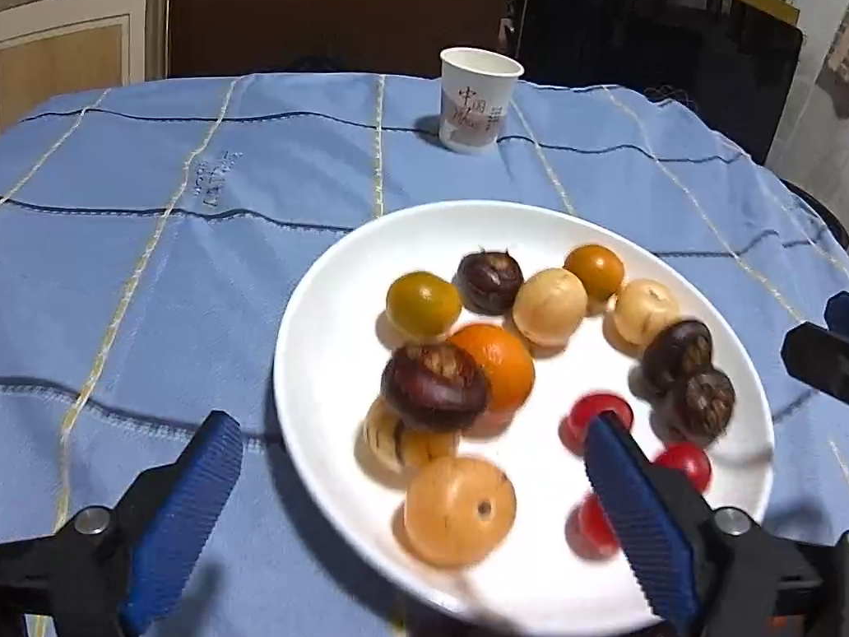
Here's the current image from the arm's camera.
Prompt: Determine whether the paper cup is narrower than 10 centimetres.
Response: yes

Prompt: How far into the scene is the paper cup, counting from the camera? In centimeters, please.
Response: 40.5 centimetres

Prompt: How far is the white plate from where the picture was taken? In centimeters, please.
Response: 21.4 centimetres

